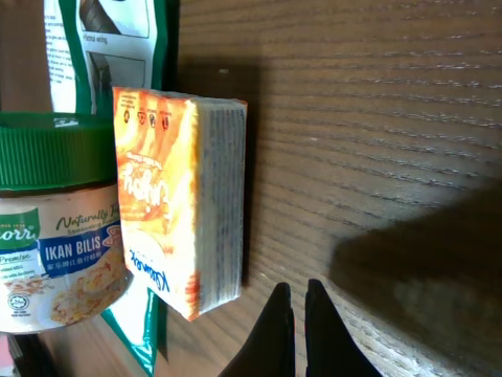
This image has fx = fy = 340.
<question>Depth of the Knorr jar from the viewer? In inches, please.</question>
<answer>5.1 inches</answer>
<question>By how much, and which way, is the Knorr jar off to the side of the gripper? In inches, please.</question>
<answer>left 3.8 inches</answer>
